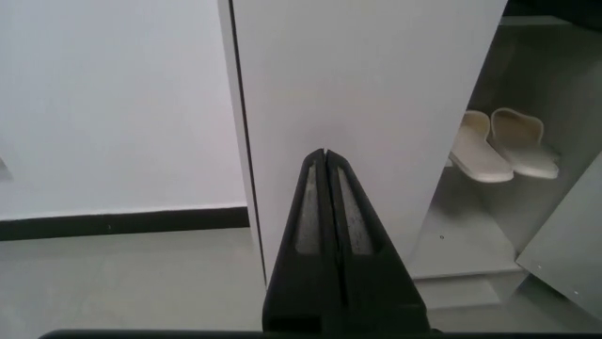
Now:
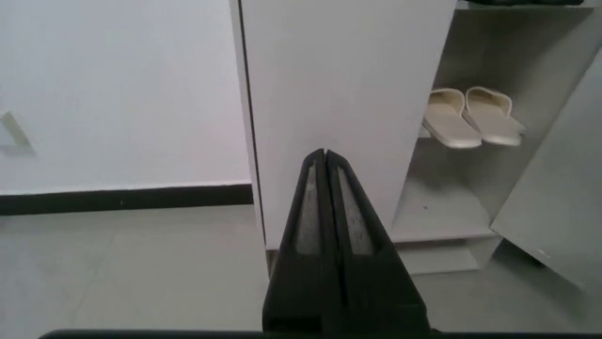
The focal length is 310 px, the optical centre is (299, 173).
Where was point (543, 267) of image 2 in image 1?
[568, 302]
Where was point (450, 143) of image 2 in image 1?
[476, 176]
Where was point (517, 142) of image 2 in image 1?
[554, 174]
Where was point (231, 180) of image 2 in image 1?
[228, 202]
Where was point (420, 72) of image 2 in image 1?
[449, 101]
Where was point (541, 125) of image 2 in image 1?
[581, 154]
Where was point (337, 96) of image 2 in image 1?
[348, 130]
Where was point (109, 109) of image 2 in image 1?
[92, 130]
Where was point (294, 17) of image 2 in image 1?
[298, 39]
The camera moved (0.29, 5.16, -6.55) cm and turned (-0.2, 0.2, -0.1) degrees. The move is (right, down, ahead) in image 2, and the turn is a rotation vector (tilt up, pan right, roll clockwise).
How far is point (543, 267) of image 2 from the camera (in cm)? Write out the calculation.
In image 1: (568, 302)
Lens distortion: small
Corrected for the turn = (568, 302) rotated by (0.2, -0.2, 0.1) degrees = (565, 301)
Parallax in y = 301 − 267 = 34 px
Pixels from centre = 301 − 173 = 128 px
Depth = (focal length × move down − pixels from centre × move ahead) ÷ parallax = (310 × 5.16 − 128 × (-6.55)) ÷ 34 = (1599.6 − (-838.4)) ÷ 34 = 2438 ÷ 34 = 71.7 cm
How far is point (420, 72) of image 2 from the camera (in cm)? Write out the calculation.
In image 1: (449, 101)
Lens distortion: small
Corrected for the turn = (449, 101) rotated by (0.2, -0.2, 0.1) degrees = (448, 100)
Parallax in x = 448 − 420 = 28 px
Pixels from centre = 448 − 299 = 149 px
Depth = (focal length × move right − pixels from centre × move ahead) ÷ parallax = (310 × 0.29 − 149 × (-6.55)) ÷ 28 = (89.9 − (-975.95)) ÷ 28 = 1065.85 ÷ 28 = 38.1 cm
